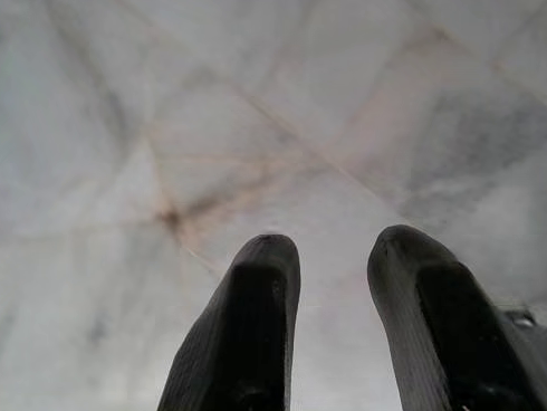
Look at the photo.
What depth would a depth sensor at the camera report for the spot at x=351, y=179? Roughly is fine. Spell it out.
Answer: Sixty-six centimetres.
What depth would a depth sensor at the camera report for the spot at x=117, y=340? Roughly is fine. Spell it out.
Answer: Seventy-four centimetres.
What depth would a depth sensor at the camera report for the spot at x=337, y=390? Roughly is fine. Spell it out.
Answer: Sixty-four centimetres.
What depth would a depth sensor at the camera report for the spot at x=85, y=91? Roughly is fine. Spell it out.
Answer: Eighty-two centimetres.
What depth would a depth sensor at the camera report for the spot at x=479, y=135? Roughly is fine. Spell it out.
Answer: Sixty-three centimetres.
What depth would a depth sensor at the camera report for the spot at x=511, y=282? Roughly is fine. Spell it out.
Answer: Sixty-one centimetres.
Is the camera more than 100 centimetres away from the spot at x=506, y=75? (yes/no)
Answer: No.
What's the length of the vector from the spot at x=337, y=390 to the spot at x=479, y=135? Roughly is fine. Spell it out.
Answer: Forty-two centimetres.
